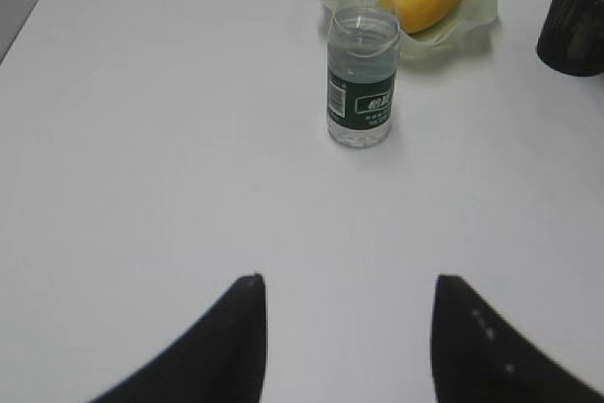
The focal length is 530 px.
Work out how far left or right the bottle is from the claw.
Right: 0.7 inches
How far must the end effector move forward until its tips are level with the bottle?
Approx. 12.4 inches
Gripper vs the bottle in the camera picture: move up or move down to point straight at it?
Up
